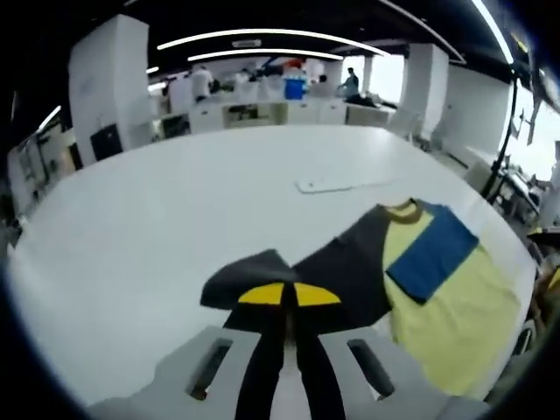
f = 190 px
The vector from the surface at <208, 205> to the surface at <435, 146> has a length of 374 centimetres.
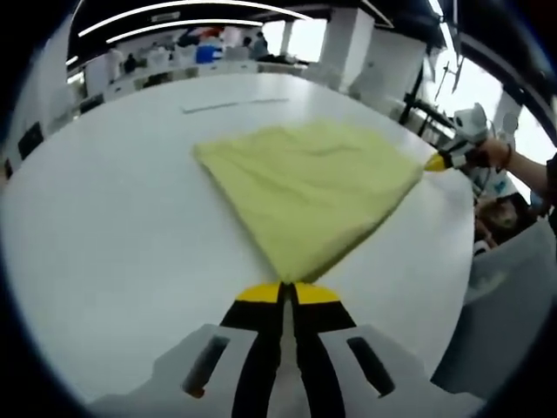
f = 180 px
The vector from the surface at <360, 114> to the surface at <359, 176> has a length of 41 centimetres.
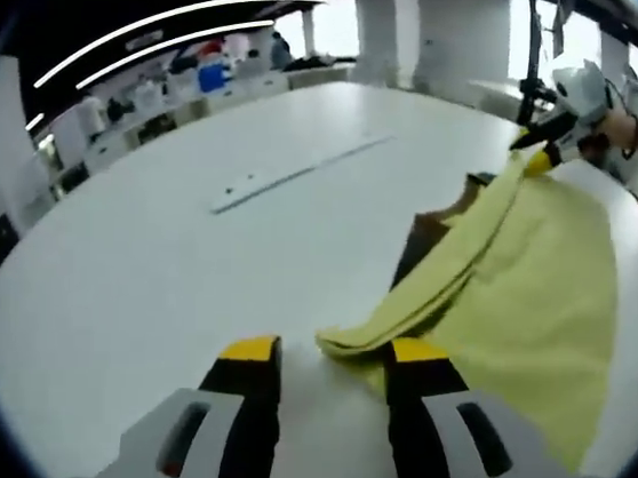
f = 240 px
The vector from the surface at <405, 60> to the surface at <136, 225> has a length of 434 centimetres.
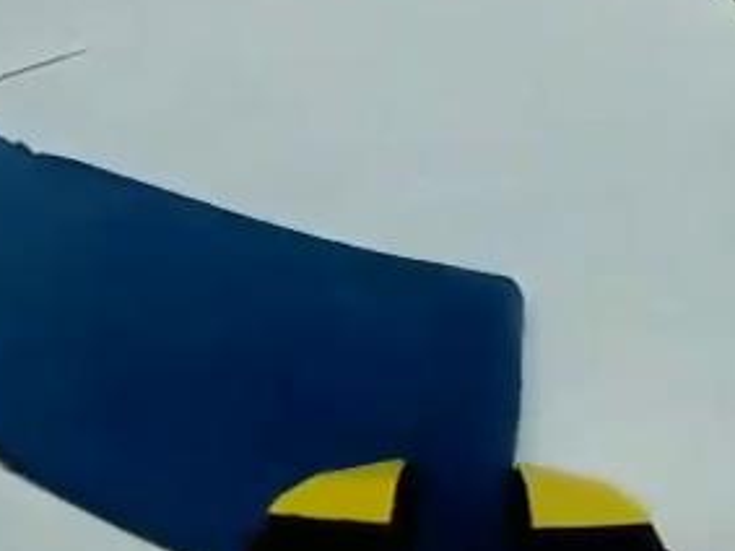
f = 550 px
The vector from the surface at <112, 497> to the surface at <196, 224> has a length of 11 centimetres.
